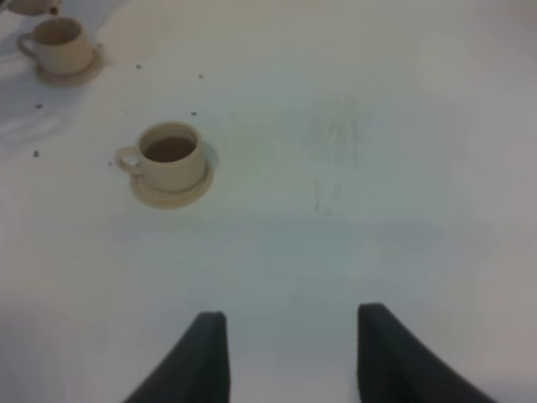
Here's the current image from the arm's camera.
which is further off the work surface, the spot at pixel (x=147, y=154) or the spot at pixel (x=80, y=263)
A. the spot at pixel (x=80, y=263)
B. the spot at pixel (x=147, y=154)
B.

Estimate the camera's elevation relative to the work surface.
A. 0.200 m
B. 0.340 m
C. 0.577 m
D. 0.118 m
B.

